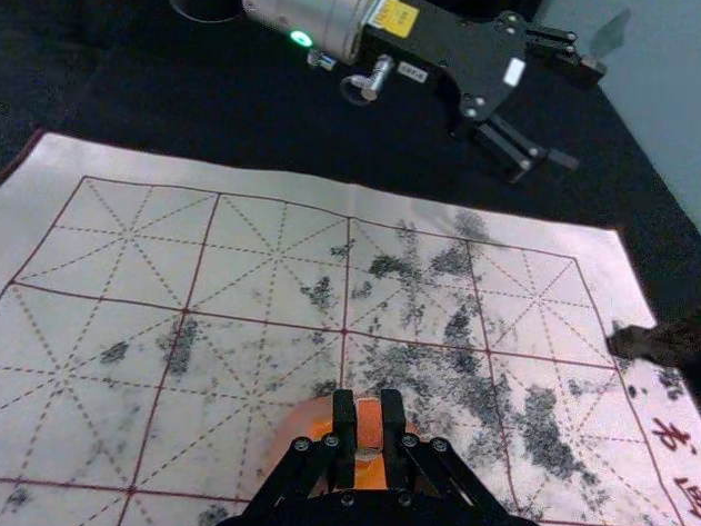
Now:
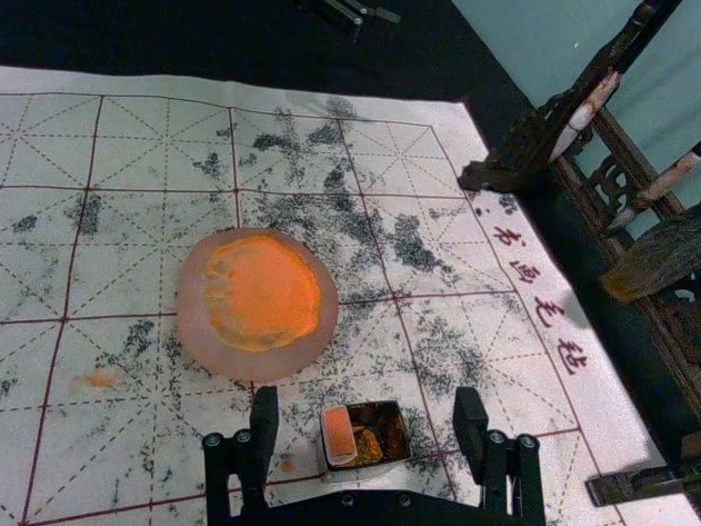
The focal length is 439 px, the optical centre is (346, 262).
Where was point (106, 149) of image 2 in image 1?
[212, 261]
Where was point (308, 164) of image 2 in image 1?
[429, 300]
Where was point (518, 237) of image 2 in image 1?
[685, 439]
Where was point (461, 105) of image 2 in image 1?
[613, 232]
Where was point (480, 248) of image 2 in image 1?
[634, 450]
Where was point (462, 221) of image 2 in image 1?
[611, 404]
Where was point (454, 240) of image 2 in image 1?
[601, 434]
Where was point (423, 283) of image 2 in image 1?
[558, 498]
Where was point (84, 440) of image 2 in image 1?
out of view
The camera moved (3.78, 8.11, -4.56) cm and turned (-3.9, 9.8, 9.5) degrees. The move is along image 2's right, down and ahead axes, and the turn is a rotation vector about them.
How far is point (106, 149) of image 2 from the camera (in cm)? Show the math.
Match in image 1: (212, 261)
Lens distortion: small
With the camera's turn undone = (212, 261) rotated by (3.9, -9.8, -9.5) degrees = (124, 260)
Disparity in y = 260 - 149 = 111 px
Pixels from centre = 260 - 262 = -2 px
Depth = (focal length · move down - pixels from centre · move ahead) / disparity = (439 · 8.11 - (-2) · (-4.56)) / 111 = (3560.29 - 9.12) / 111 = 3551.17 / 111 = 32.0 cm
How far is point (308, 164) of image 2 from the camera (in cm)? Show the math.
Match in image 1: (429, 300)
Lens distortion: small
With the camera's turn undone = (429, 300) rotated by (3.9, -9.8, -9.5) degrees = (356, 262)
Disparity in y = 262 - 164 = 98 px
Pixels from centre = 262 - 262 = 0 px
Depth = (focal length · move down - pixels from centre · move ahead) / disparity = (439 · 8.11 - 0 · (-4.56)) / 98 = (3560.29 - 0) / 98 = 3560.29 / 98 = 36.3 cm
